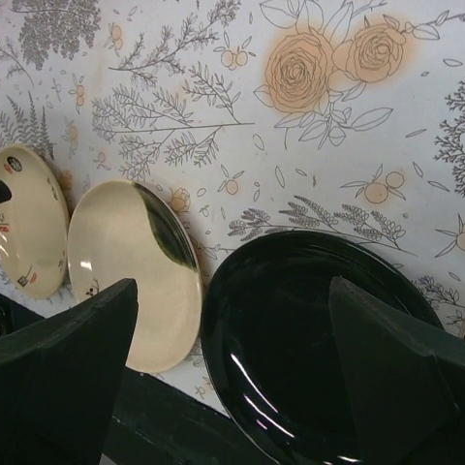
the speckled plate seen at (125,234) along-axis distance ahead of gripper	12 cm.
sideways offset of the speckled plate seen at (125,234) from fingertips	9 cm to the left.
